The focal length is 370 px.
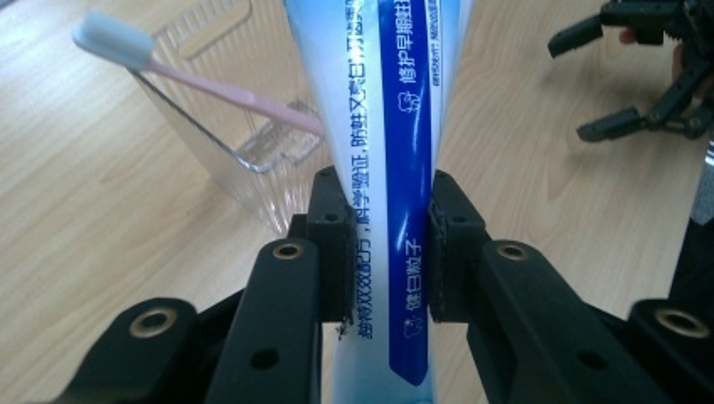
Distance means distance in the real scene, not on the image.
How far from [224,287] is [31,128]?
20.4 centimetres

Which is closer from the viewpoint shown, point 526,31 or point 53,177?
point 53,177

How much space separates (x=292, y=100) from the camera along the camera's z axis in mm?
311

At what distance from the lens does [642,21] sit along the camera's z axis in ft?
0.913

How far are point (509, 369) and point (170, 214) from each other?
9.98 inches

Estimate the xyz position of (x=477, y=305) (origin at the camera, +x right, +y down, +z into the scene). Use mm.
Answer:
(27, 23, 80)

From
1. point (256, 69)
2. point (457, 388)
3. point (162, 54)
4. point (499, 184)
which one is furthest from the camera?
point (499, 184)

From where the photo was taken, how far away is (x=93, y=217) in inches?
10.07

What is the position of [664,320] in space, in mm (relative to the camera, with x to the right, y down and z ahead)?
(52, 20, 61)

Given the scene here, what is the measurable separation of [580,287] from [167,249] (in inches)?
11.53

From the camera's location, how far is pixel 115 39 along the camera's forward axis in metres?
0.158

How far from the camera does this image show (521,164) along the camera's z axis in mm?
301

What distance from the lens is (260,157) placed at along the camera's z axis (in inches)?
11.17

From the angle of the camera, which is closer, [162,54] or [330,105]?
[330,105]

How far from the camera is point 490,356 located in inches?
2.88

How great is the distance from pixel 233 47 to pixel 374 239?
0.617 ft

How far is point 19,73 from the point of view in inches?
11.90
